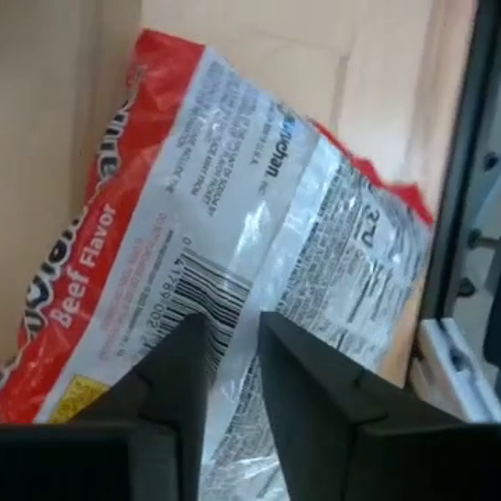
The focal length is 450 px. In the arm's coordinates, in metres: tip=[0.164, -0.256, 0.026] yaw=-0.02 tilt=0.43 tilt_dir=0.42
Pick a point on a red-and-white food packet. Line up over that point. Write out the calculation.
Red-and-white food packet: at (240, 223)
Going straight down, the gripper lands at: (239, 333)
Error right in the picture: about -0.005 m
Error up in the picture: about 0.028 m
Picture right, in the arm's axes = (cos(yaw), sin(yaw)) = (cos(-0.02), sin(-0.02)) = (1.000, -0.020)
Picture up, in the arm's axes = (-sin(yaw), cos(yaw)) = (0.020, 1.000)
Move = error right * picture right + error up * picture up = -0.005 * (1.000, -0.020) + 0.028 * (0.020, 1.000) = (-0.004, 0.028) m
Target = tip + move = (0.164, -0.256) + (-0.004, 0.028) = (0.160, -0.228) m
Distance to move = sqrt((-0.004)^2 + 0.028^2) = 0.028 m
Lined up already (within 0.02 m)? 0.028 >= 0.02, so no
